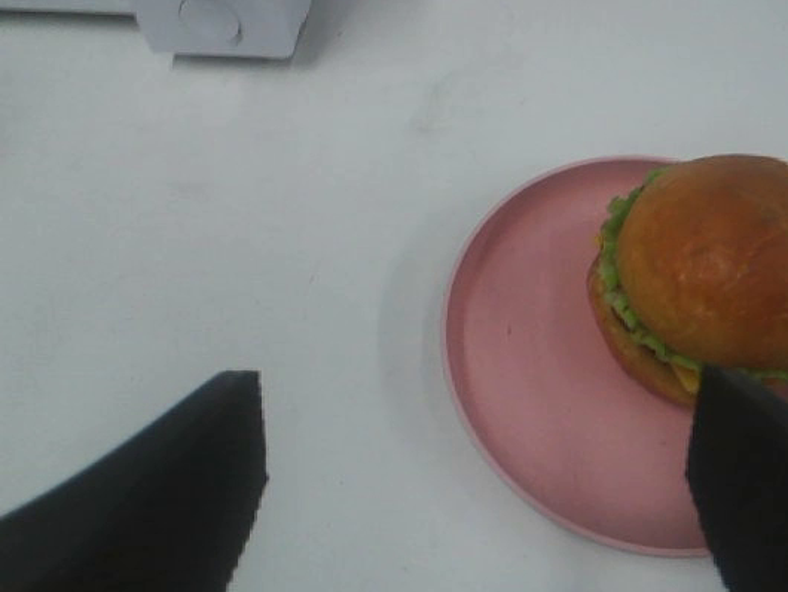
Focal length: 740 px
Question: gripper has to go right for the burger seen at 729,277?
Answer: Yes.

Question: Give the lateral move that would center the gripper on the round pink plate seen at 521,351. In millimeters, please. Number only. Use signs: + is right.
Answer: +29

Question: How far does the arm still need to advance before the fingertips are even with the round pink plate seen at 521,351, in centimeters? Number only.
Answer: 23.6

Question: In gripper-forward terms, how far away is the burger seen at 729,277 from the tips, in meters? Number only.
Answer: 0.174

